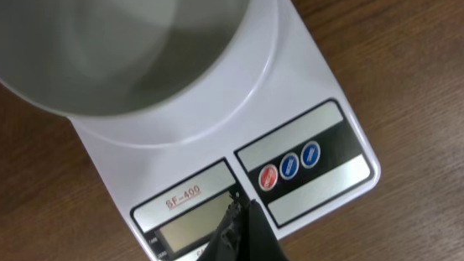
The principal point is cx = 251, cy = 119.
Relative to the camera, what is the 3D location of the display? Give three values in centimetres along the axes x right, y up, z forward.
[-3.6, -6.6, 16.6]
